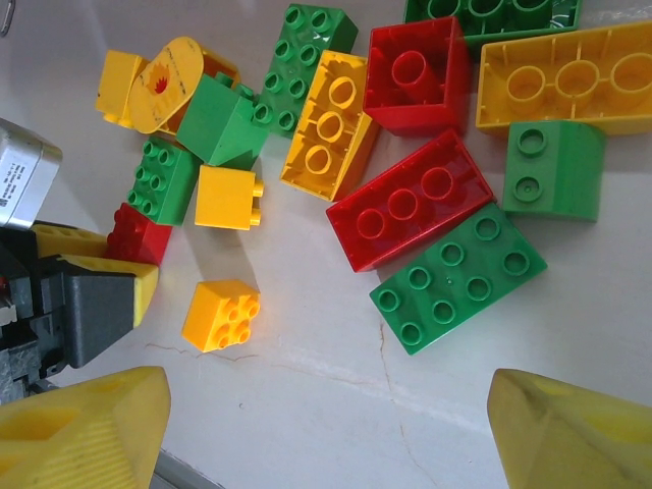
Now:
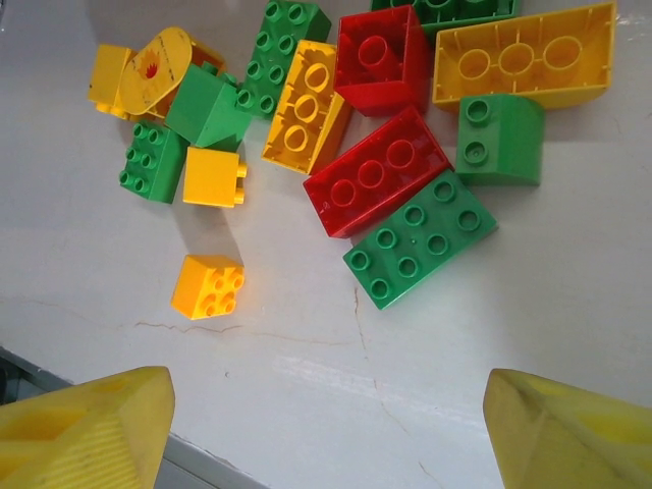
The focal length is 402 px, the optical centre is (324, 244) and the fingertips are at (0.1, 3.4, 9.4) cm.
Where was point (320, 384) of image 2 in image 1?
[340, 424]
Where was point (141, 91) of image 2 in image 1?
[150, 107]
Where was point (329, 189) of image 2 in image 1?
[355, 219]
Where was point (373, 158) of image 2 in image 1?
[405, 186]
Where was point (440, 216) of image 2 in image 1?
[482, 257]
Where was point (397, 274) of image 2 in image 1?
[431, 319]
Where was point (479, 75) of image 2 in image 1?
[531, 97]
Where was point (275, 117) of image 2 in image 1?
[295, 136]
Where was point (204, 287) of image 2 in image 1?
[218, 318]
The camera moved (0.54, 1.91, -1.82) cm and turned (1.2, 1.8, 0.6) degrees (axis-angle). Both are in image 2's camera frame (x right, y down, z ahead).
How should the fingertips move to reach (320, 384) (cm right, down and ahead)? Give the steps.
Same point in image 1: (340, 424)
Lens distortion: small
Corrected for the turn = (340, 424) rotated by (-1.2, -1.8, -0.6) degrees = (329, 434)
Disparity in y = 434 − 384 = 50 px
Pixels from centre = 434 − 244 = 190 px
Depth = (focal length × move down − pixels from centre × move ahead) ÷ disparity = (402 × 1.91 − 190 × (-1.82)) ÷ 50 = (767.82 − (-345.8)) ÷ 50 = 1113.62 ÷ 50 = 22.3 cm
Right of the camera = (x − centre x) × depth ÷ focal length = (320 − 324) × 22.3 ÷ 402 = -0.2 cm
Down from the camera = (y − centre y) × depth ÷ focal length = (384 − 244) × 22.3 ÷ 402 = 7.8 cm
Offset = (right, down, depth) − fingertips = (-0.2, 7.8, 22.3) − (0.1, 3.4, 9.4) = (-0.3, 4.4, 12.9) cm
If I closed now, would that point be between the fingertips? no
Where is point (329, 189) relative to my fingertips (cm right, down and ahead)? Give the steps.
Same point in image 1: (355, 219)
Lens distortion: small
Corrected for the turn = (355, 219) rotated by (-1.2, -1.8, -0.6) degrees = (342, 227)
Disparity in y = 227 − 189 = 38 px
Pixels from centre = 227 − 244 = -17 px
Depth = (focal length × move down − pixels from centre × move ahead) ÷ disparity = (402 × 1.91 − (-17) × (-1.82)) ÷ 38 = (767.82 − 30.94) ÷ 38 = 736.88 ÷ 38 = 19.4 cm
Right of the camera = (x − centre x) × depth ÷ focal length = (329 − 324) × 19.4 ÷ 402 = 0.2 cm
Down from the camera = (y − centre y) × depth ÷ focal length = (189 − 244) × 19.4 ÷ 402 = -2.7 cm
Offset = (right, down, depth) − fingertips = (0.2, -2.7, 19.4) − (0.1, 3.4, 9.4) = (0.1, -6.1, 10.0) cm
If I closed now, would that point be between the fingertips? no
